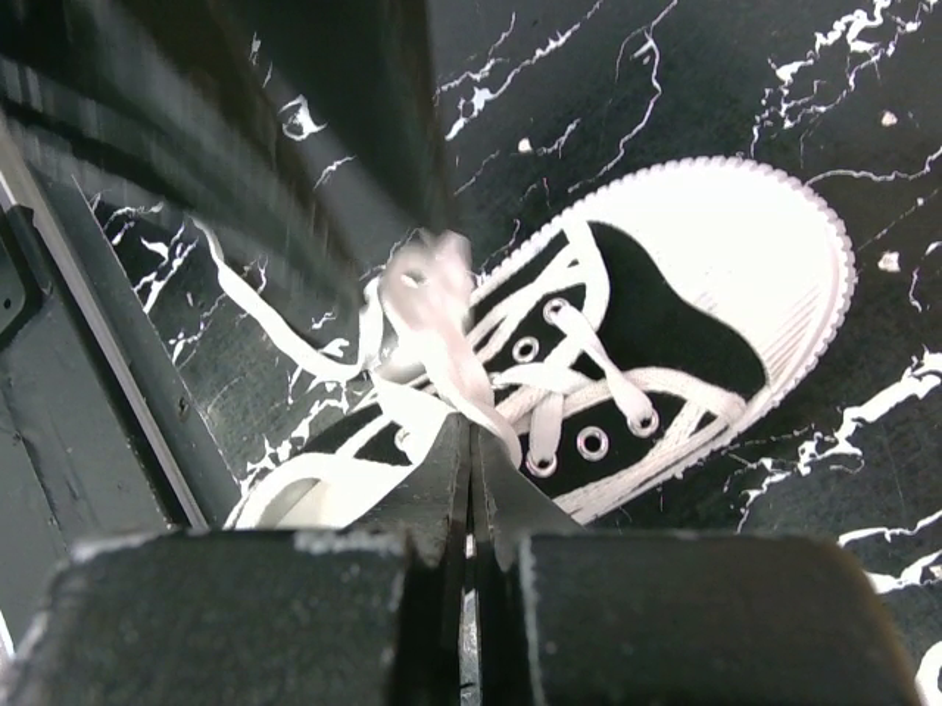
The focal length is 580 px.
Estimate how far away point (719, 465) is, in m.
0.20
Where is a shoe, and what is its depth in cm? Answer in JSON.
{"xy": [674, 302], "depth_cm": 16.7}
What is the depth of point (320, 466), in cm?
16.2
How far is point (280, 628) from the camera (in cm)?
3.1
